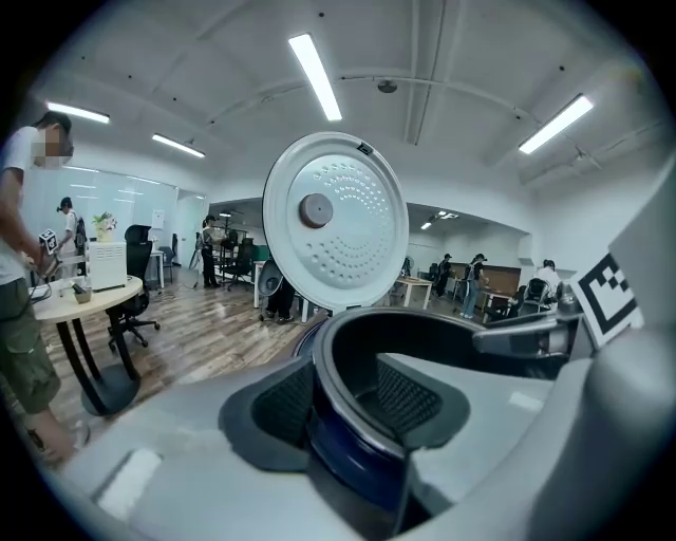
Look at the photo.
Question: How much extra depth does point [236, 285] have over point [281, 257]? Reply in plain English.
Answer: Behind point [281, 257], at a greater camera distance, sits point [236, 285], by 3.03 m.

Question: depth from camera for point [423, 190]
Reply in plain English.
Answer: The z-distance from the camera to point [423, 190] is 2.46 m.

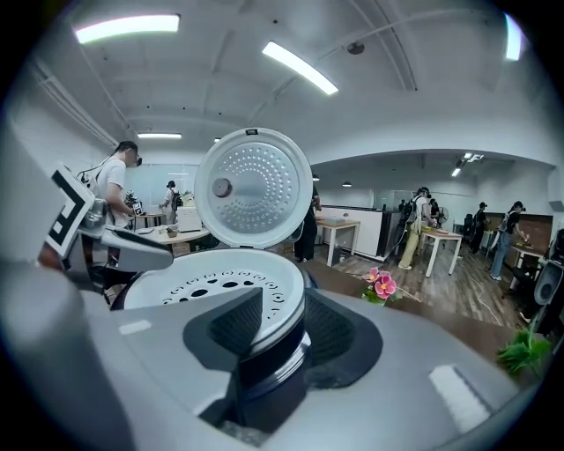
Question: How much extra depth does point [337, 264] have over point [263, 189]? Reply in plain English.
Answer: Behind point [263, 189], at a greater camera distance, sits point [337, 264], by 1.90 m.

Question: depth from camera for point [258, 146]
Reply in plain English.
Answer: The z-distance from the camera to point [258, 146] is 0.26 m.

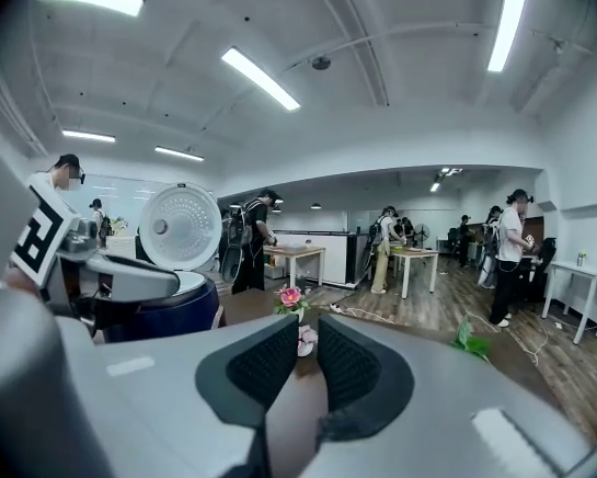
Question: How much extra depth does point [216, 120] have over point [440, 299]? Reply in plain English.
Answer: Behind point [440, 299], at a greater camera distance, sits point [216, 120], by 1.23 m.

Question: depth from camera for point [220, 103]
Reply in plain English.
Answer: The z-distance from the camera to point [220, 103] is 2.73 m.

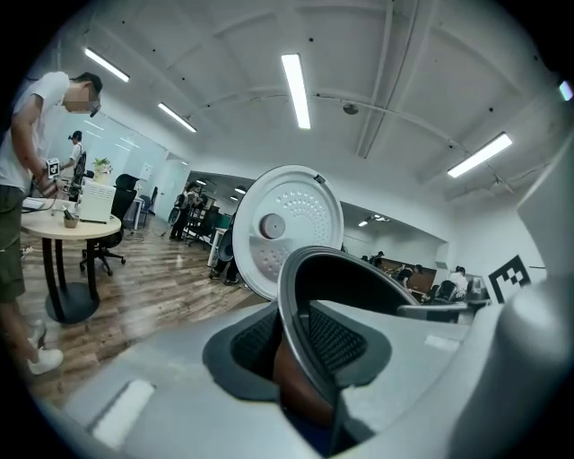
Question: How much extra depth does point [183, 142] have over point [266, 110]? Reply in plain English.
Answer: Behind point [266, 110], at a greater camera distance, sits point [183, 142], by 0.81 m.

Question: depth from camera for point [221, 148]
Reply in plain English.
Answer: The z-distance from the camera to point [221, 148] is 3.62 m.

